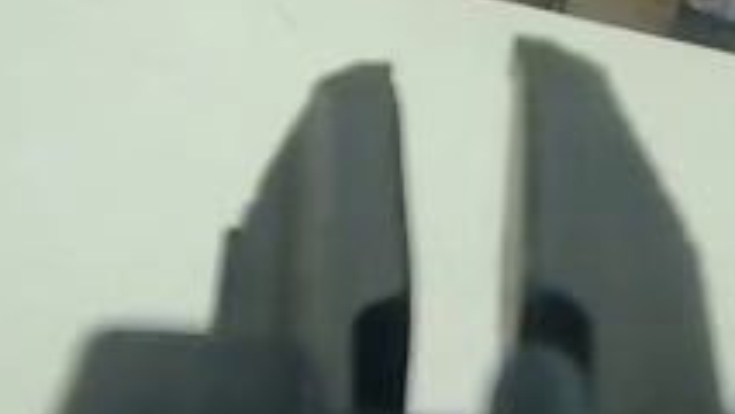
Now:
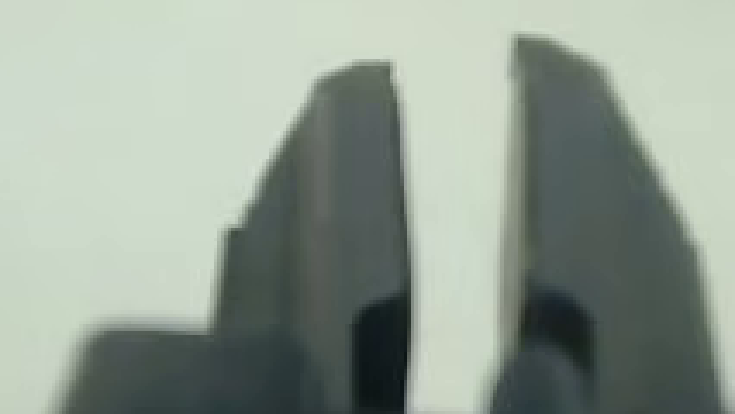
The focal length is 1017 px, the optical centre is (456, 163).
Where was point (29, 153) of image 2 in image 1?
out of view
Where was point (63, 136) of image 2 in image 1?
[35, 183]
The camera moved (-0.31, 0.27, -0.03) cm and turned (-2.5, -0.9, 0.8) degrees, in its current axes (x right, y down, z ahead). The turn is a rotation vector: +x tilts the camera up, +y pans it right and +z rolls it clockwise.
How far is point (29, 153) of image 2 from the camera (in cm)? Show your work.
Match in image 1: out of view, so can't triangulate
Depth by eye ~ 31.2 cm
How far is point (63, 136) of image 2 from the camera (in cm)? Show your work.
Match in image 1: (35, 183)
Lens distortion: small
Without the rotation = (35, 183) rotated by (2.5, 0.9, -0.8) degrees = (54, 144)
Shift in x = 54 - 63 = -9 px, too small to triangulate
Depth by eye ~ 32.5 cm
